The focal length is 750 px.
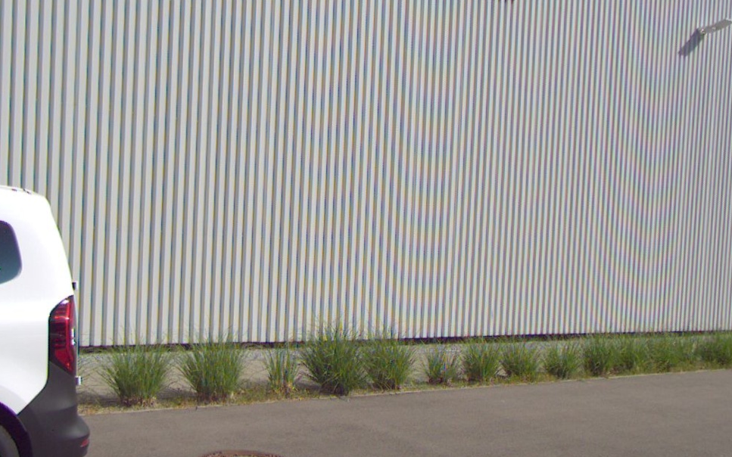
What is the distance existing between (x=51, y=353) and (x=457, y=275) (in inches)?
371

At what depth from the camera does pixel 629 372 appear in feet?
35.0

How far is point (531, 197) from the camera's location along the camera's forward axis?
13681 millimetres

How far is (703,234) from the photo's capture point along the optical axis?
56.2 feet

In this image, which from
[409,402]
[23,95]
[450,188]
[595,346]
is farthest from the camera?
[450,188]

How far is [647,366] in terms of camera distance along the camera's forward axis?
11.1 meters

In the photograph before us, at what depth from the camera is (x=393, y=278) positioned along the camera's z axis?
38.5 feet

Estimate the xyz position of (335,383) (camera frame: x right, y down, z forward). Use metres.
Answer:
(-0.33, 1.57, 7.88)

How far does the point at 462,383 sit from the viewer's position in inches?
342

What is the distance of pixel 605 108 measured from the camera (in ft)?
49.0

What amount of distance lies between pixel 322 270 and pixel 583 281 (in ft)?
19.5

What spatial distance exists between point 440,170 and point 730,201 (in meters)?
8.46

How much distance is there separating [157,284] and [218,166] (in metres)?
1.71

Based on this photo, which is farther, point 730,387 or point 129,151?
point 730,387

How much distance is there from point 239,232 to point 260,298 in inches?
36.8

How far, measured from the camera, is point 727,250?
58.1 ft

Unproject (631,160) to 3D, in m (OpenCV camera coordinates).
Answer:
(4.96, -1.21, 15.52)

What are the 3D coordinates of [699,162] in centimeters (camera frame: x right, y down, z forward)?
(668, -126, 1690)

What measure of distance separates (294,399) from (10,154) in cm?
424

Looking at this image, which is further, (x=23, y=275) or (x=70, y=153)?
(x=70, y=153)

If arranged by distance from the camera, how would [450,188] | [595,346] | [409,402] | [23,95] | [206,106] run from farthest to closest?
[450,188], [595,346], [206,106], [23,95], [409,402]

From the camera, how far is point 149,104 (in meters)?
9.09

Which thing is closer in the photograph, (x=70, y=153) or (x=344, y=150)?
(x=70, y=153)
